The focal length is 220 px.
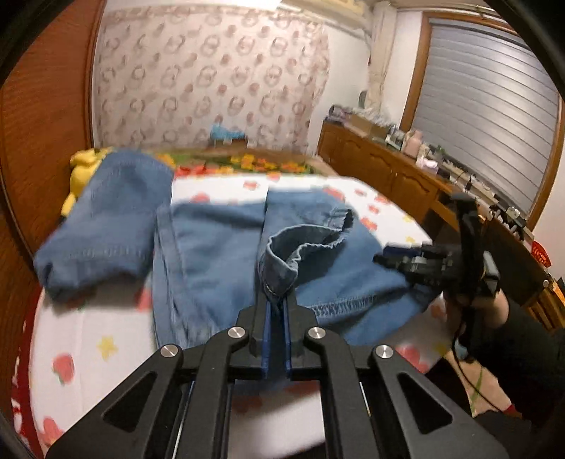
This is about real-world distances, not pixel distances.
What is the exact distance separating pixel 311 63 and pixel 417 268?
2122mm

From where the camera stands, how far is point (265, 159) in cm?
127.8

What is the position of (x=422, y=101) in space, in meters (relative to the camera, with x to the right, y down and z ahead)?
(1.256, -1.198, 1.310)

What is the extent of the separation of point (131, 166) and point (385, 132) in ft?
6.18

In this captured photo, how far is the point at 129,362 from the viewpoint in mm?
136

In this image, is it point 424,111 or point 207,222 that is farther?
point 424,111

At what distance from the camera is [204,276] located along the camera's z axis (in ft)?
0.57

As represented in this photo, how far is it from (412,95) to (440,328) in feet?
6.60

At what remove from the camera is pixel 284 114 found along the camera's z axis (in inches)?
71.20

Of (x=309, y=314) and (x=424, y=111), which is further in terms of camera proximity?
(x=424, y=111)

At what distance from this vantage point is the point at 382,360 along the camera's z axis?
0.198ft

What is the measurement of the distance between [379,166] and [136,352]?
1716 mm

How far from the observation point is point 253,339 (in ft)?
0.25

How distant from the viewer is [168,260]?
17.6 cm

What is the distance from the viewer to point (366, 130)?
154.8 cm

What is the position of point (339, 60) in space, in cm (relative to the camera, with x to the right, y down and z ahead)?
(60.5, -174.2, 154.2)

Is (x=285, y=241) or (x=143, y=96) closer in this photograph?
(x=285, y=241)
